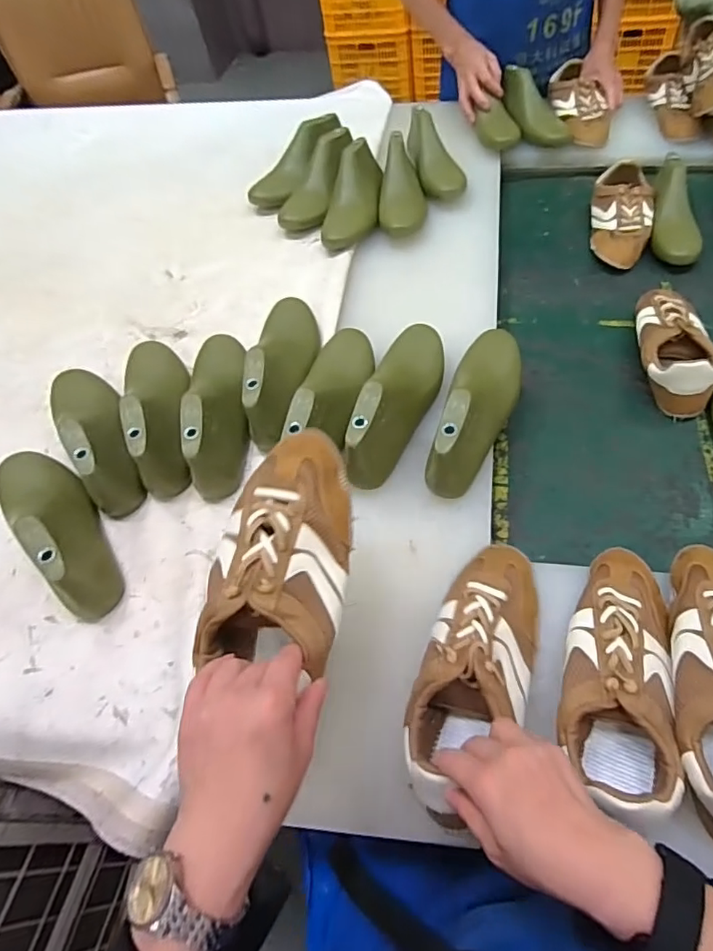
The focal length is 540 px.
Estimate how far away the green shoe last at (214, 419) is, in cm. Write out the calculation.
Edge pixels: (210, 336), (216, 502)
Real span across the view ≈ 20.5 cm
Span in the image = √((216 - 210)² + (502 - 336)²) = 166 px
Depth = focal length × real span / span in the image = 540 × 20.5 / 166 = 66.7 cm
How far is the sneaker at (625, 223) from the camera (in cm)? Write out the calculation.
Edge pixels: (622, 160), (622, 271)
Real span across the view ≈ 18.9 cm
Span in the image = 271 - 160 = 111 px
Depth = focal length × real span / span in the image = 540 × 18.9 / 111 = 91.9 cm
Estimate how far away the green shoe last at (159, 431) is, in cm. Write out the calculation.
Edge pixels: (154, 341), (156, 499)
Real span across the view ≈ 19.6 cm
Span in the image = √((156 - 154)² + (499 - 341)²) = 158 px
Depth = focal length × real span / span in the image = 540 × 19.6 / 158 = 67.0 cm
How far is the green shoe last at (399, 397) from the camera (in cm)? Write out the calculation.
Edge pixels: (436, 332), (348, 481)
Real span across the view ≈ 20.5 cm
Span in the image = √((436 - 348)² + (481 - 332)²) = 173 px
Depth = focal length × real span / span in the image = 540 × 20.5 / 173 = 64.0 cm
